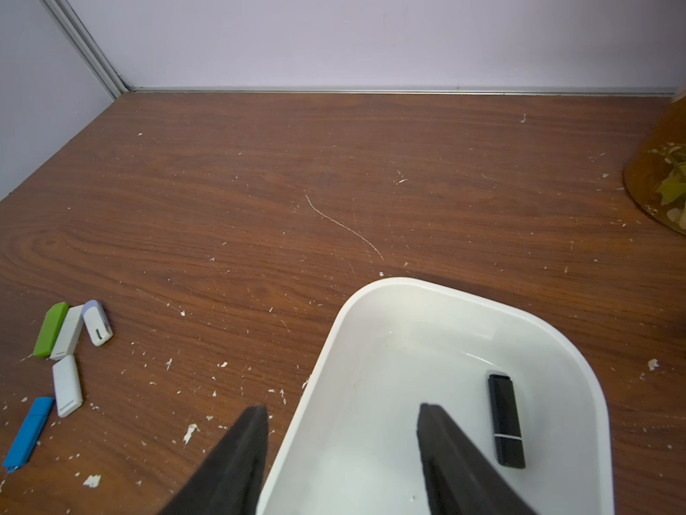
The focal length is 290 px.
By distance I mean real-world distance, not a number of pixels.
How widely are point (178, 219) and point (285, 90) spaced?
1.075ft

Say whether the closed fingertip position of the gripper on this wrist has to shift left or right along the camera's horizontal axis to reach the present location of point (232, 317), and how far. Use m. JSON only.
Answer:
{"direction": "left", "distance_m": 0.115}

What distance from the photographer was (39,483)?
237mm

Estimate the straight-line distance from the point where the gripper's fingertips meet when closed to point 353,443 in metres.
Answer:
0.155

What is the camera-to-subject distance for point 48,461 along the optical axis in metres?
0.246

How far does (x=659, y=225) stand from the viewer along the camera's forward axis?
0.998 ft

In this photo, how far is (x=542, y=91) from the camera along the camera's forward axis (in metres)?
0.455

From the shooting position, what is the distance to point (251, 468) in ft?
0.264

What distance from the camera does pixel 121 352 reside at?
0.975 ft

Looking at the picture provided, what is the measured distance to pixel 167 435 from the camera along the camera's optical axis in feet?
0.808

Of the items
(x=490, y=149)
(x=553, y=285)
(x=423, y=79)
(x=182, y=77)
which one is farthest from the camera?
(x=182, y=77)

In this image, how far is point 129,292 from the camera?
0.340 meters

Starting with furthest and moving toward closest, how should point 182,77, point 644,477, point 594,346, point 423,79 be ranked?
point 182,77 → point 423,79 → point 594,346 → point 644,477

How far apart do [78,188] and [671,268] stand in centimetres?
79.7

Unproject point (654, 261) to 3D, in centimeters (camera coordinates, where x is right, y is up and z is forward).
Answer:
(29.2, -0.3, 28.3)

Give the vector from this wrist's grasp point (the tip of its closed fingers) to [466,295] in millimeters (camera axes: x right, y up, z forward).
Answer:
(93, 25, 121)

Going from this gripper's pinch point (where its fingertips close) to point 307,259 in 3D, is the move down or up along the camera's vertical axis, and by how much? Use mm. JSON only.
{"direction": "up", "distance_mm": 49}

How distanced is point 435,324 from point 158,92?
2.536 ft

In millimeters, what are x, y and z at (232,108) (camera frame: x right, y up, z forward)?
(-218, 272, 559)

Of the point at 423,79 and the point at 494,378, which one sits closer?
the point at 494,378

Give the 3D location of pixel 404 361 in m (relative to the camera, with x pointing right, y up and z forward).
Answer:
(0.053, -0.085, 0.254)

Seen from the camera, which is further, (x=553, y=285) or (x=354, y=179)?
(x=354, y=179)

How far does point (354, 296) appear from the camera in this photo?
0.726 feet

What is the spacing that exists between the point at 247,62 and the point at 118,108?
13.56 inches

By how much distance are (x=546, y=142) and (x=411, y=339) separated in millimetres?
319

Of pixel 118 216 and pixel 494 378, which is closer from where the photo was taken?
pixel 494 378

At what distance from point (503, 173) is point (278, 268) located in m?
0.298
